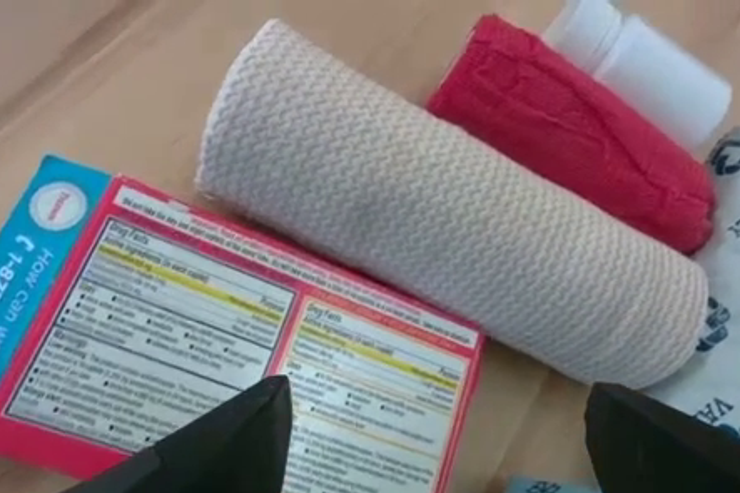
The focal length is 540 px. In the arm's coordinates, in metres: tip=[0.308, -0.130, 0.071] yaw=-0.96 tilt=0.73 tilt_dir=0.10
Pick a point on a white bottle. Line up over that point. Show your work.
White bottle: at (645, 60)
Where the gripper would land: (357, 416)
Error right in the image ~ 0.107 m
Error up in the image ~ 0.136 m
Image right, in the arm's axes = (cos(yaw), sin(yaw)) = (cos(-0.96), sin(-0.96)) = (0.574, -0.819)
Image up, in the arm's axes = (-sin(yaw), cos(yaw)) = (0.819, 0.574)
Move = error right * image right + error up * image up = 0.107 * (0.574, -0.819) + 0.136 * (0.819, 0.574) = (0.173, -0.010) m
Goal = tip + move = (0.308, -0.130) + (0.173, -0.010) = (0.481, -0.140) m
Distance to move = sqrt(0.173**2 + (-0.010)**2) = 0.173 m
Lined up already (within 0.02 m)? 0.173 >= 0.02, so no
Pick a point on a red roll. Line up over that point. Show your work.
Red roll: at (577, 124)
Where the gripper would land: (357, 416)
Error right in the image ~ 0.074 m
Error up in the image ~ 0.103 m
Image right, in the arm's axes = (cos(yaw), sin(yaw)) = (cos(-0.96), sin(-0.96)) = (0.574, -0.819)
Image up, in the arm's axes = (-sin(yaw), cos(yaw)) = (0.819, 0.574)
Move = error right * image right + error up * image up = 0.074 * (0.574, -0.819) + 0.103 * (0.819, 0.574) = (0.127, -0.001) m
Goal = tip + move = (0.308, -0.130) + (0.127, -0.001) = (0.435, -0.131) m
Distance to move = sqrt(0.127**2 + (-0.001)**2) = 0.127 m
Lined up already (within 0.02 m)? 0.127 >= 0.02, so no
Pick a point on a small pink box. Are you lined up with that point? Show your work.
Small pink box: at (212, 361)
Where the gripper would land: (357, 416)
Error right in the image ~ -0.040 m
Error up in the image ~ 0.015 m
Image right, in the arm's axes = (cos(yaw), sin(yaw)) = (cos(-0.96), sin(-0.96)) = (0.574, -0.819)
Image up, in the arm's axes = (-sin(yaw), cos(yaw)) = (0.819, 0.574)
Move = error right * image right + error up * image up = -0.040 * (0.574, -0.819) + 0.015 * (0.819, 0.574) = (-0.011, 0.041) m
Goal = tip + move = (0.308, -0.130) + (-0.011, 0.041) = (0.297, -0.089) m
Distance to move = sqrt((-0.011)**2 + 0.041**2) = 0.042 m
Lined up (within 0.02 m)? 0.042 >= 0.02, so no
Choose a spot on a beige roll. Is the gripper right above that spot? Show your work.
Beige roll: at (455, 251)
Where the gripper would land: (357, 416)
Error right in the image ~ 0.021 m
Error up in the image ~ 0.045 m
Image right, in the arm's axes = (cos(yaw), sin(yaw)) = (cos(-0.96), sin(-0.96)) = (0.574, -0.819)
Image up, in the arm's axes = (-sin(yaw), cos(yaw)) = (0.819, 0.574)
Move = error right * image right + error up * image up = 0.021 * (0.574, -0.819) + 0.045 * (0.819, 0.574) = (0.049, 0.009) m
Goal = tip + move = (0.308, -0.130) + (0.049, 0.009) = (0.357, -0.121) m
Distance to move = sqrt(0.049**2 + 0.009**2) = 0.050 m
Lined up (within 0.02 m)? 0.050 >= 0.02, so no
